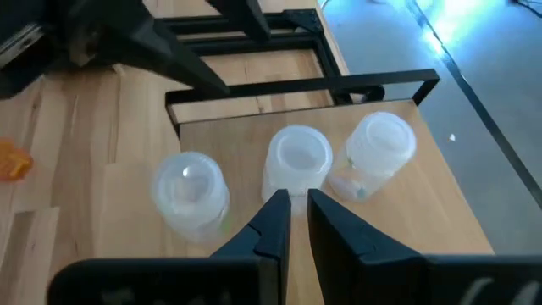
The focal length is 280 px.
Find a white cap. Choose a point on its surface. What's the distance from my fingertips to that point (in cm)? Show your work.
Where the fingertips would meet: at (303, 200), depth: about 10.9 cm
White cap: at (381, 143), depth: about 15.1 cm
Forward = object depth - fingertip depth = 15.1 - 10.9 = 4.2 cm
Right of the fingertips: about 4.7 cm
Down from the fingertips: about -2.4 cm
Straight-line distance = sqrt(forward^2 + right^2 + down^2) = sqrt(4.2^2 + 4.7^2 + (-2.4)^2) = 6.7 cm
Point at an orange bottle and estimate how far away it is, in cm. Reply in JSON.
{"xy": [15, 159], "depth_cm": 30.4}
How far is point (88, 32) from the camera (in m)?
0.115
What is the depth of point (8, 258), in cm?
27.6
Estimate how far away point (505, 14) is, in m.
1.980
